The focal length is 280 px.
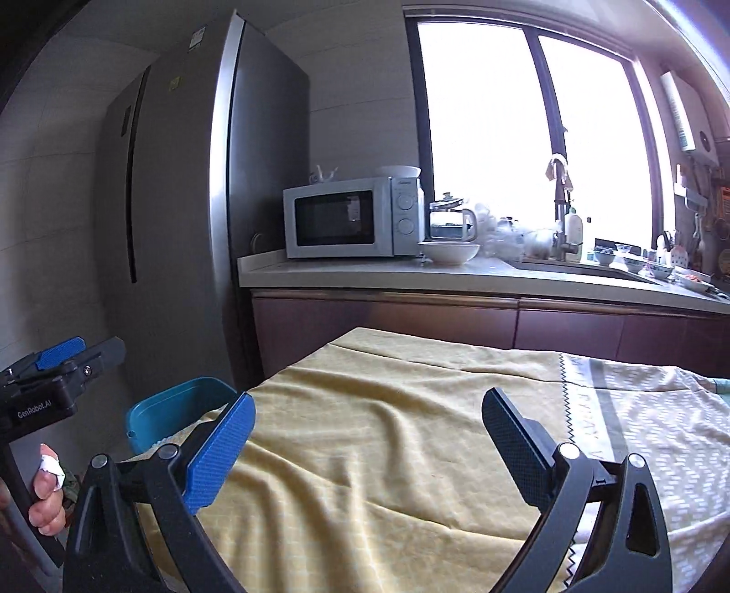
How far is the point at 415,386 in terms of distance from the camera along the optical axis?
0.32 metres

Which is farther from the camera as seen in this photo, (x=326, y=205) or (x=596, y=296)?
(x=326, y=205)

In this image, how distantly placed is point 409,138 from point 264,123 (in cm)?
60.4

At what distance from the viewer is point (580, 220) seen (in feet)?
2.93

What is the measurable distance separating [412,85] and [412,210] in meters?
0.74

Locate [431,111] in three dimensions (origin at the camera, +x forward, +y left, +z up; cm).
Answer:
(105.5, -31.0, 98.3)

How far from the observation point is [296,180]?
1047 mm

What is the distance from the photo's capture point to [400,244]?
81.8cm

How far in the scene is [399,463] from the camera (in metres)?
0.21

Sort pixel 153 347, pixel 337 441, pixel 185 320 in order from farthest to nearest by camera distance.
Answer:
1. pixel 153 347
2. pixel 185 320
3. pixel 337 441

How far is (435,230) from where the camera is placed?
1.07 m

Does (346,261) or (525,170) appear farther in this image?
(525,170)

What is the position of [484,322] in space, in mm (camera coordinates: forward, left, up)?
(618, -276, -15)

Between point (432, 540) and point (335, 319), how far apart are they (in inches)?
23.80

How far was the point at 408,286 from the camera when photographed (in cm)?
64.1

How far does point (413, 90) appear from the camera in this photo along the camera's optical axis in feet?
3.08

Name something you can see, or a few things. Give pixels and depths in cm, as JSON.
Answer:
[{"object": "yellow tablecloth", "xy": [388, 438], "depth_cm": 24.3}]

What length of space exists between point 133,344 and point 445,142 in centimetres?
167.7
